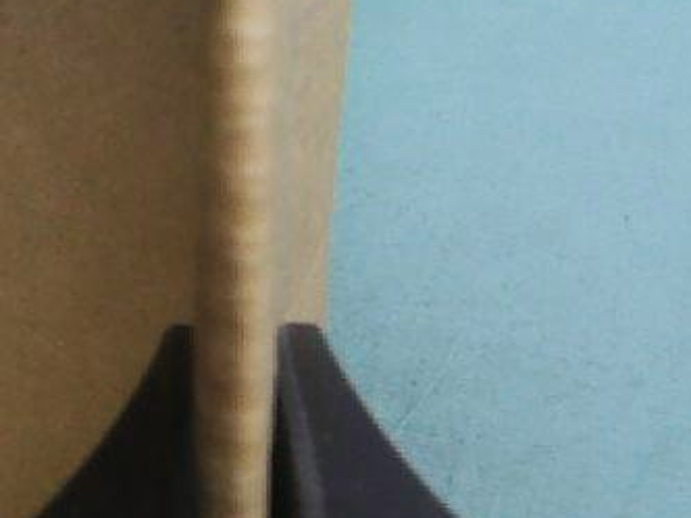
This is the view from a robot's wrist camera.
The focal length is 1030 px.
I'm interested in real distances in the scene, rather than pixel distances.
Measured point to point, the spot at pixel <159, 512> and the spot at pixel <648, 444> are 37 centimeters apart.
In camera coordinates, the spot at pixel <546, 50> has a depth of 49 centimeters.
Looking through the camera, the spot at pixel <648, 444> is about 43 centimeters away.
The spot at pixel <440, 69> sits 48 centimeters from the camera.
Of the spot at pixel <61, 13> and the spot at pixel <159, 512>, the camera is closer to the spot at pixel <159, 512>.
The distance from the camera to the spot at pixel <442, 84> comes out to 48 centimeters.
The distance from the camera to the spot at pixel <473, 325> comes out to 44 centimeters.
